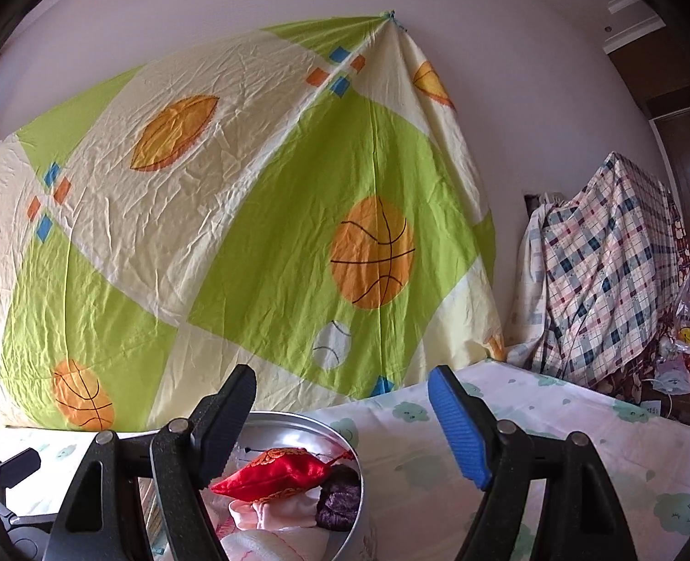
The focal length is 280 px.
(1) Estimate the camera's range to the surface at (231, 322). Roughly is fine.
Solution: 0.38 metres
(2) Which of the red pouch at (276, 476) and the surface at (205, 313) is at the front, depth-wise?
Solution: The red pouch at (276, 476)
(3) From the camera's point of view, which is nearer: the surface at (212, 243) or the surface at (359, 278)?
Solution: The surface at (212, 243)
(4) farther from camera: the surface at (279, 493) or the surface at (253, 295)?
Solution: The surface at (253, 295)
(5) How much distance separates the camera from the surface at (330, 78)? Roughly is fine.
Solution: 0.39 metres
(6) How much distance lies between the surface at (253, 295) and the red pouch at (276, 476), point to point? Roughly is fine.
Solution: 0.28 metres
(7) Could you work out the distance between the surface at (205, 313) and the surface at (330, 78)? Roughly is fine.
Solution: 0.43 metres
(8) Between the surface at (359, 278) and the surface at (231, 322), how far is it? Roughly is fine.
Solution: 0.20 metres
